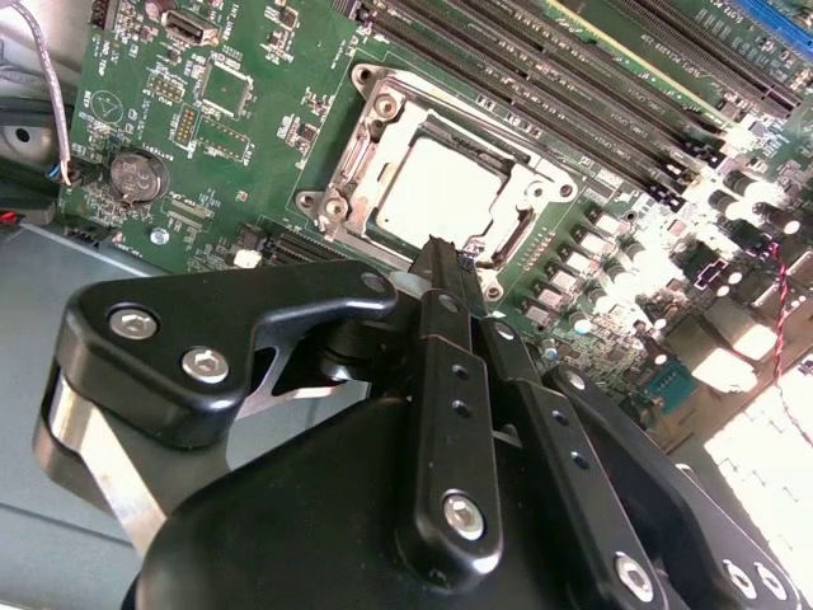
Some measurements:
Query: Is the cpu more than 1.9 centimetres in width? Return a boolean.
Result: True
